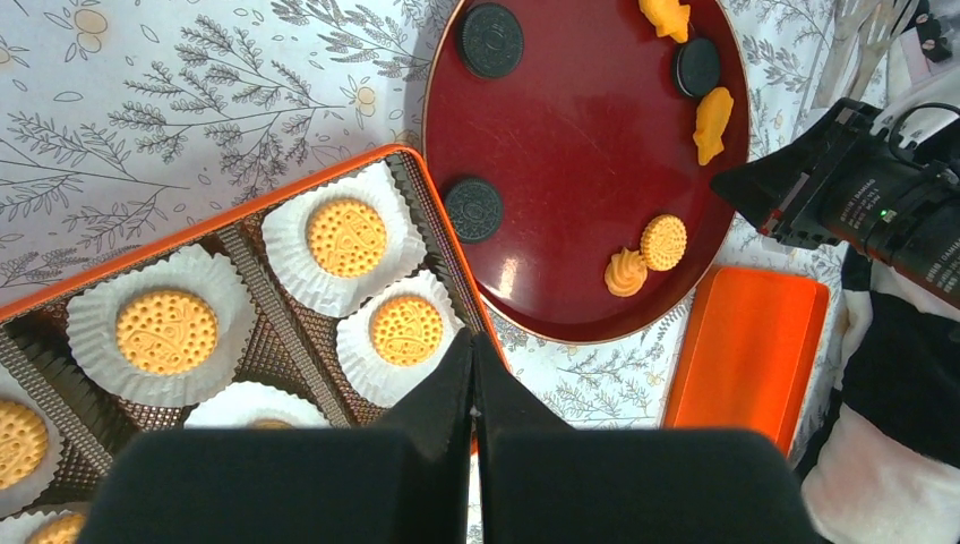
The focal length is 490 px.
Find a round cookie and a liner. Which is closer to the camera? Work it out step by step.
Round cookie: at (168, 320), depth ≈ 26.5 cm
Liner: at (334, 295), depth ≈ 31.0 cm
Comparison: 26.5 < 31.0
Answer: round cookie
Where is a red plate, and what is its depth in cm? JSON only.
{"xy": [571, 130], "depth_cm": 37.1}
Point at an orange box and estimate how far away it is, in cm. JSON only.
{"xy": [757, 314], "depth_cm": 51.4}
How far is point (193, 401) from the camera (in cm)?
27.7
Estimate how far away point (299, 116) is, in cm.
29.0
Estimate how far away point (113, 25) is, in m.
0.245
